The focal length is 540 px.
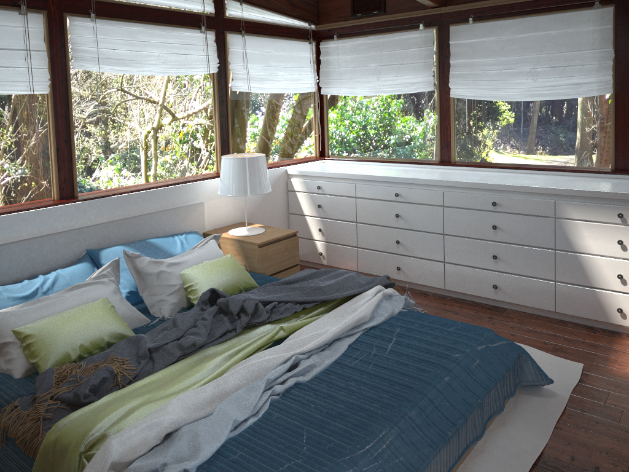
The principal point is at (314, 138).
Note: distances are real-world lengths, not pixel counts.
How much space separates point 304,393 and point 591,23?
3.21m

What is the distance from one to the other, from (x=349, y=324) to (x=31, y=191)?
2.10 meters

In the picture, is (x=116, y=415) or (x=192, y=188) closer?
(x=116, y=415)

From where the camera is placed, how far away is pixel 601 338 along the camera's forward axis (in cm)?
324

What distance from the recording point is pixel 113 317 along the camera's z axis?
106 inches

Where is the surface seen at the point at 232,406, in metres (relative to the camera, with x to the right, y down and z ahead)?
(-0.31, 1.01, 2.02)

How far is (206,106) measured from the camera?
4350mm

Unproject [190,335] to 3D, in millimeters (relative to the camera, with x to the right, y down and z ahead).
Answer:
(-582, 919, 2506)

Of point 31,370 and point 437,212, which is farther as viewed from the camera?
point 437,212

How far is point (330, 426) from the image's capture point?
196cm

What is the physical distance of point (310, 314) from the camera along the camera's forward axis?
9.29ft

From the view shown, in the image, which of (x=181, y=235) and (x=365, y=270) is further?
(x=365, y=270)

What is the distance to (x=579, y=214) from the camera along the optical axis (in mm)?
3389

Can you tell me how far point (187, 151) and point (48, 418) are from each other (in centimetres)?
236

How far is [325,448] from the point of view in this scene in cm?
183

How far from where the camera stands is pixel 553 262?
3.51 metres

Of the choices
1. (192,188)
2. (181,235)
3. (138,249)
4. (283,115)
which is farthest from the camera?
(283,115)

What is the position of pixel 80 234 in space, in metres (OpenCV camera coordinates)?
(-1.46, 0.60, 3.35)

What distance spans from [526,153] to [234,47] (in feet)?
8.32

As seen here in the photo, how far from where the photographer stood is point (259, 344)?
2.48 metres

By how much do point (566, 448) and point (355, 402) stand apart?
3.10 feet

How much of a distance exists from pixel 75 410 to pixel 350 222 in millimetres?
2747

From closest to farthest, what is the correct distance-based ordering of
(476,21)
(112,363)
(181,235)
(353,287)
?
(112,363), (353,287), (181,235), (476,21)
